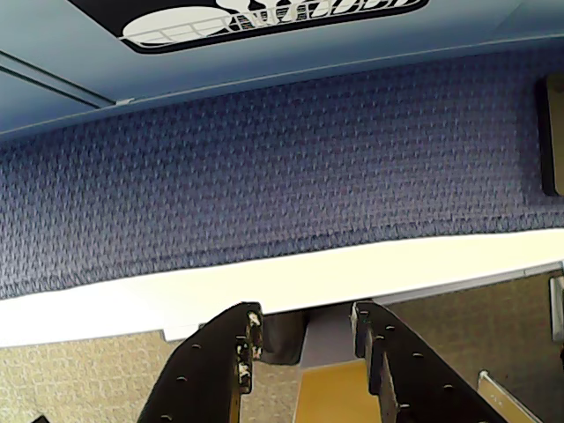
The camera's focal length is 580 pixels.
the surface at (x=546, y=171) distance from lens:
0.32 m
estimated 3D distance, the surface at (x=546, y=171) to the surface at (x=48, y=131):
0.29 m
viewer distance to the surface at (x=48, y=131):
0.33 m
the surface at (x=211, y=100) camera range:
0.32 m
dist the surface at (x=548, y=92) to the surface at (x=150, y=108):
0.22 m
